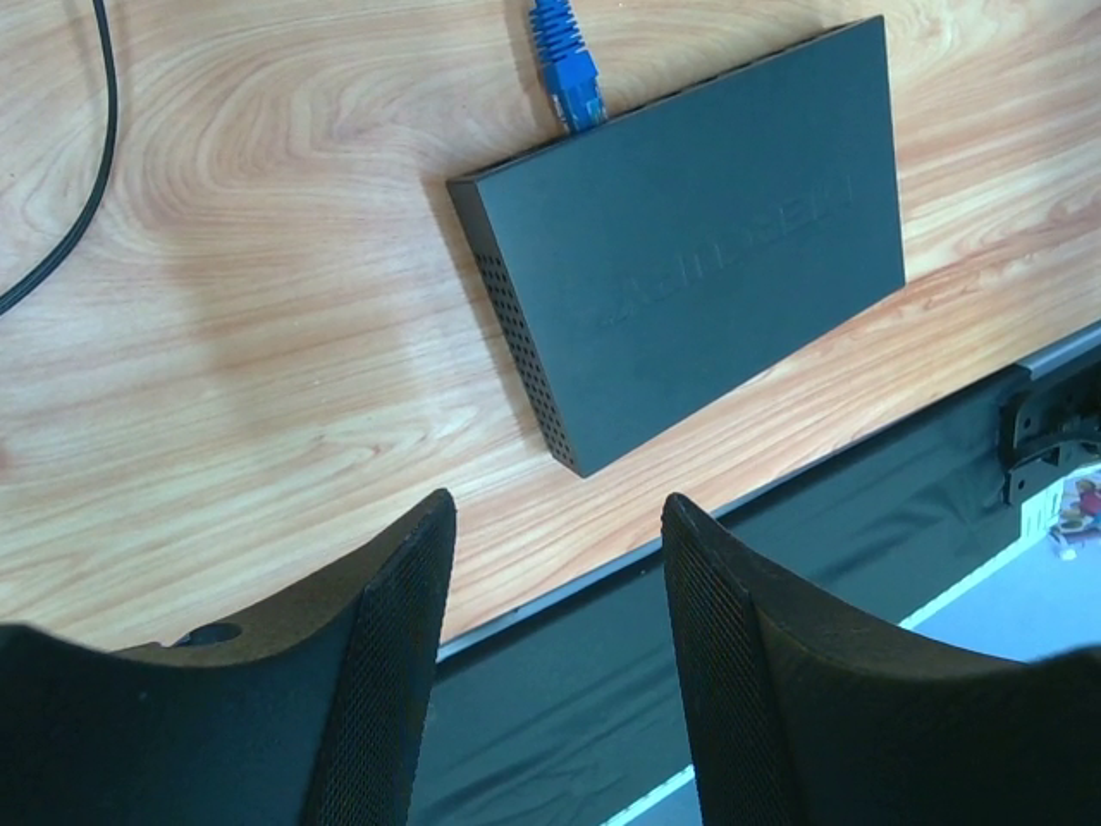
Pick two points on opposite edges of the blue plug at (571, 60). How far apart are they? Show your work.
Actual span: about 1.5 cm
Endpoints: (541, 71), (591, 54)
Apparent span = sqrt((591 - 541)^2 + (71 - 54)^2) = 53 px
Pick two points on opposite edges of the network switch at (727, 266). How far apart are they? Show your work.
Actual span: about 9.9 cm
Endpoints: (661, 99), (767, 366)
Apparent span = sqrt((767 - 661)^2 + (366 - 99)^2) = 287 px
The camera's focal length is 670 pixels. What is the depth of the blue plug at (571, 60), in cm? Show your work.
Distance = focal length * actual span / apparent span = 670 * 1.5 / 53 = 19.0 cm
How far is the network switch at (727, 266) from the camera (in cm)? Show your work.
Distance = focal length * actual span / apparent span = 670 * 9.9 / 287 = 23.1 cm
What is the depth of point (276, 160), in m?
0.175
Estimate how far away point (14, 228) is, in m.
0.155
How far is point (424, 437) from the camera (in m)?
0.217
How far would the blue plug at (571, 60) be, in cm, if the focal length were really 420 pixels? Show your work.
Distance = focal length * actual span / apparent span = 420 * 1.5 / 53 = 11.9 cm
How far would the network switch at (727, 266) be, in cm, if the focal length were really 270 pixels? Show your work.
Distance = focal length * actual span / apparent span = 270 * 9.9 / 287 = 9.3 cm
